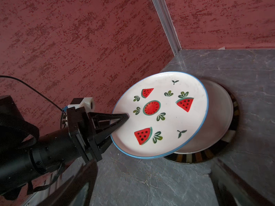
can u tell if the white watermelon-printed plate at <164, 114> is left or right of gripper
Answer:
It's right for the white watermelon-printed plate at <164, 114>.
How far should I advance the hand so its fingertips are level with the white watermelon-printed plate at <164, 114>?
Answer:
133 mm from the fingertips.
